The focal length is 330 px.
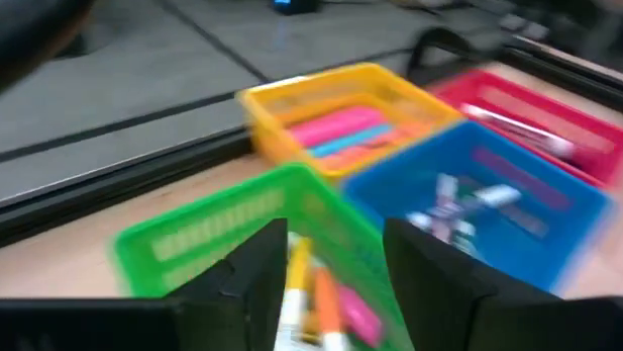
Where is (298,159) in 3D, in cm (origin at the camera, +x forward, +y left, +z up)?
(21.7, 0.9, 1.1)

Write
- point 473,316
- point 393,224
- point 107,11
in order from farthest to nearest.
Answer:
point 107,11 → point 393,224 → point 473,316

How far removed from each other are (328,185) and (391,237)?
0.09 metres

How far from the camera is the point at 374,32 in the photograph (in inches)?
124.00

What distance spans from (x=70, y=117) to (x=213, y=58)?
101.4 cm

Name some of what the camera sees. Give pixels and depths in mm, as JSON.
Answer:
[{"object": "green basket", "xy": [202, 235], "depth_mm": 179}]

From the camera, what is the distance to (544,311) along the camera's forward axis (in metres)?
0.04

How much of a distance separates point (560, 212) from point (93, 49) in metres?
2.72

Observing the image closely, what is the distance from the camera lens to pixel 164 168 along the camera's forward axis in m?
0.25

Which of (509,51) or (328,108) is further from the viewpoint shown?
(509,51)

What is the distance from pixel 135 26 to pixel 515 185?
3015 mm

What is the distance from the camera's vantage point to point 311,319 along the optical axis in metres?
0.18

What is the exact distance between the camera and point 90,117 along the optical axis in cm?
164.3

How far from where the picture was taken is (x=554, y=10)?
9.655 feet

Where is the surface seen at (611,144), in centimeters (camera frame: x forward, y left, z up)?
(29.5, -27.1, 2.8)

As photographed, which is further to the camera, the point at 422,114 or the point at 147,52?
the point at 147,52

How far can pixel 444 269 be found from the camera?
0.07 m

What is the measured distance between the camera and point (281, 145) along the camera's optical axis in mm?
233
